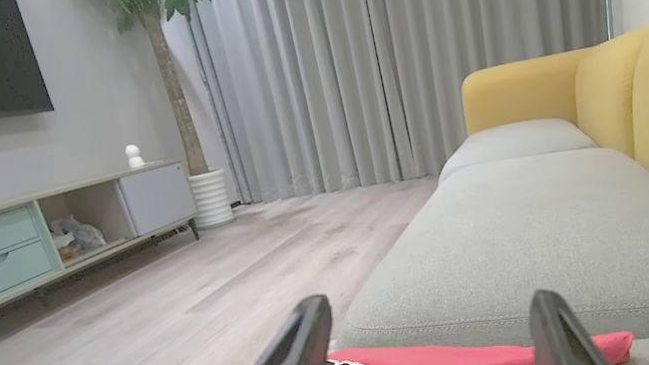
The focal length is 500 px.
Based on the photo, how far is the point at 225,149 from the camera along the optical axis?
4.261m

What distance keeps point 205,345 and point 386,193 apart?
205.6 centimetres

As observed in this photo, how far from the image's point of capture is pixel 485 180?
115.9cm

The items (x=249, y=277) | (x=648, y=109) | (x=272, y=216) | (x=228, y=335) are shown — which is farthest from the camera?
(x=272, y=216)

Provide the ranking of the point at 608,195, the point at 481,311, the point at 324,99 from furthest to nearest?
the point at 324,99 > the point at 608,195 > the point at 481,311

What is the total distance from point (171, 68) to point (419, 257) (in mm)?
3064

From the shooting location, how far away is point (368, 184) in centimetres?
389.6

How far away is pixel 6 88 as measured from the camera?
2639 mm

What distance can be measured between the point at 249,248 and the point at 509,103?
1.589m

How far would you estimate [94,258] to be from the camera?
2.556m

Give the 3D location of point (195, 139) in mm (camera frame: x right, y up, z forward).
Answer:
(-823, 259, 3548)

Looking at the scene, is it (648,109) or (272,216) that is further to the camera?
(272,216)

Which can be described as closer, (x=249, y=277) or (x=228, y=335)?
(x=228, y=335)

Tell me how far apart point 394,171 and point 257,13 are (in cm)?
149.6

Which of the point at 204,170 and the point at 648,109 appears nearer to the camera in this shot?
the point at 648,109

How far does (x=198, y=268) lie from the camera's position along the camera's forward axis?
8.200ft

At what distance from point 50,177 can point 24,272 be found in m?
0.733

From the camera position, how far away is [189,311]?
1.902 m

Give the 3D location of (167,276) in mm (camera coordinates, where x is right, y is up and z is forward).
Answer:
(-736, -452, 2477)

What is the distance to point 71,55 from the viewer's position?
310.9 centimetres

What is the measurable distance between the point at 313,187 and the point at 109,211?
5.311 feet

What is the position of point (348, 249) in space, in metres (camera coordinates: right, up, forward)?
(0.104, -0.294, 2.203)

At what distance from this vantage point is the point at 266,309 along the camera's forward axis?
1.719 m
